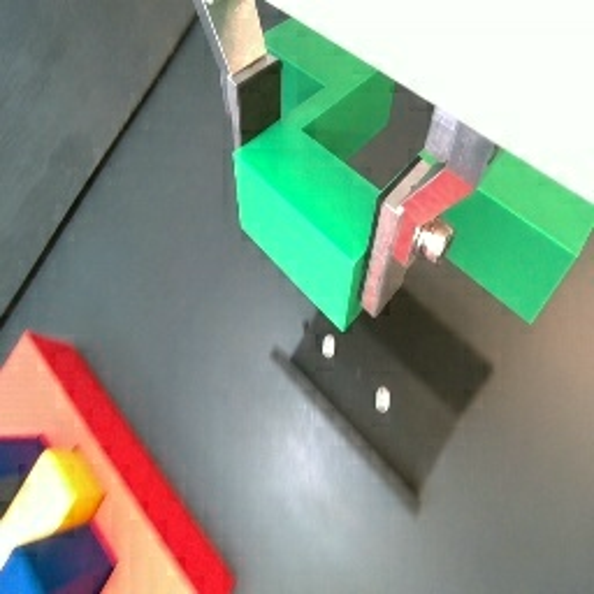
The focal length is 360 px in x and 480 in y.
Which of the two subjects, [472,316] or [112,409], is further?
[112,409]

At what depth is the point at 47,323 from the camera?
0.37 meters

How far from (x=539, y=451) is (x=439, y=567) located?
0.09m

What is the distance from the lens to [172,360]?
1.081ft

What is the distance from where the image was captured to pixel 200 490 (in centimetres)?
29.9

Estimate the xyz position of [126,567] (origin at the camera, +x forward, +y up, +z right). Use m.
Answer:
(0.247, -0.138, -0.112)

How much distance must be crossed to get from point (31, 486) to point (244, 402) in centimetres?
15.4

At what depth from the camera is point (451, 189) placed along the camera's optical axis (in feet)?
0.34

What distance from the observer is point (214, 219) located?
349mm

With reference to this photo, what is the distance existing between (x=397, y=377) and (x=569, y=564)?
135 millimetres

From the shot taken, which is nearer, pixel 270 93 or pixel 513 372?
pixel 270 93

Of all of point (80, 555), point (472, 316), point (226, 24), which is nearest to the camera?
point (226, 24)

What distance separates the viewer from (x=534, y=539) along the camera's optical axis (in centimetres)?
23.8

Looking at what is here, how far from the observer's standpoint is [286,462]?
0.29 meters

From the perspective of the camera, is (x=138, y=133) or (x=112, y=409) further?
(x=138, y=133)

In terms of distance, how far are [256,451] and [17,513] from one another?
0.543 ft

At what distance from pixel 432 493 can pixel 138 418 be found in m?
0.25

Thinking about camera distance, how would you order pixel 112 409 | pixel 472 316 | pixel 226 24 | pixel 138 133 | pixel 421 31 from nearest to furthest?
pixel 421 31
pixel 226 24
pixel 472 316
pixel 112 409
pixel 138 133

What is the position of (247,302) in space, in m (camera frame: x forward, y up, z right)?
(0.323, -0.002, -0.038)

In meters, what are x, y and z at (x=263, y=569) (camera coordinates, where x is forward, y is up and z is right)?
(0.275, -0.155, -0.020)

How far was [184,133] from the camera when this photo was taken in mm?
380

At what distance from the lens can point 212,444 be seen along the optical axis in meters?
0.30

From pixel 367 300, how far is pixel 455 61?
0.268ft
